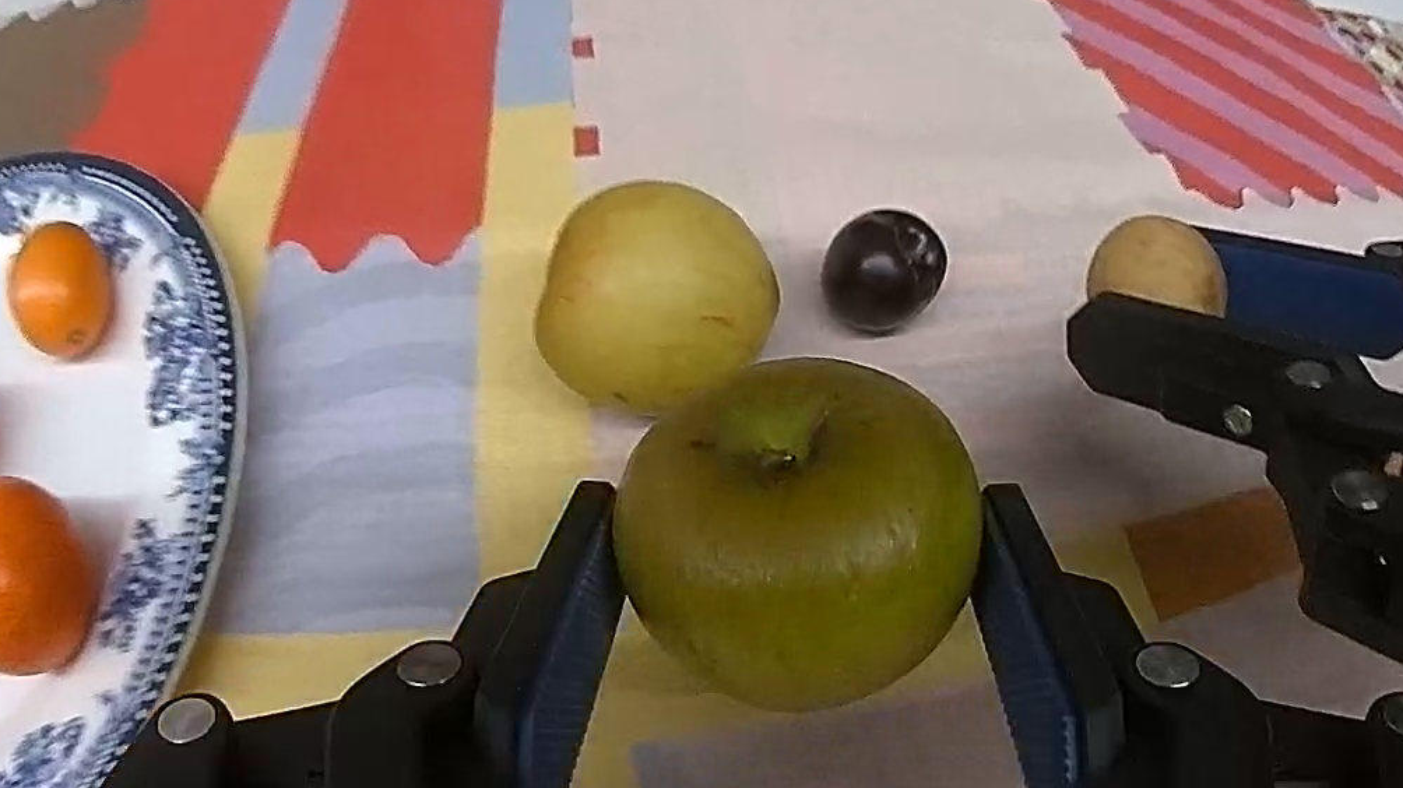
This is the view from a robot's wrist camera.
If a flash went off at the camera, which object would its light reach last, the dark plum or the green apple @ <797, 531>? Format: JSON
Answer: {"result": "the dark plum"}
Suppose a depth sensor's output is colored so far things are bright and near things are dark. Which of the dark plum or the green apple @ <797, 531> shows up brighter? Format: JSON
Answer: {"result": "the dark plum"}
If the picture were rotated 90 degrees to the left, would the yellow apple @ <657, 308> sit above or below the dark plum? Format: JSON
Answer: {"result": "below"}
From this camera angle, which side of the yellow apple @ <657, 308> should you search to find the dark plum: left or right? Format: JSON
Answer: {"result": "right"}
